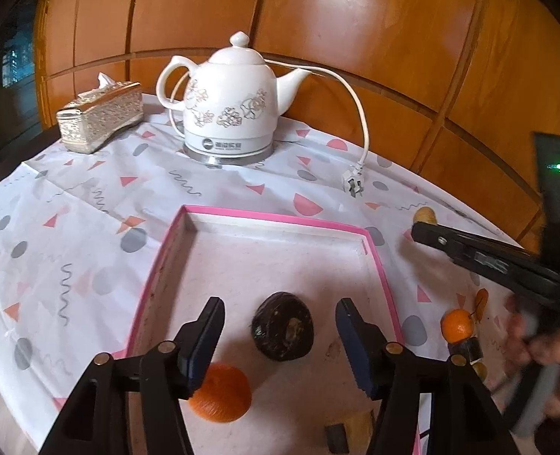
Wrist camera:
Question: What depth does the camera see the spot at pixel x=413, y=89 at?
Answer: About 0.316 meters

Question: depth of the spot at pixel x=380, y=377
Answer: About 0.061 meters

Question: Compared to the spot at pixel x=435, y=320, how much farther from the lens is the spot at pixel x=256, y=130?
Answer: About 0.110 meters

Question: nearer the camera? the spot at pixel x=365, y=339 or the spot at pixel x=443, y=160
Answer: The spot at pixel x=365, y=339

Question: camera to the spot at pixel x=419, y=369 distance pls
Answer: About 0.061 meters

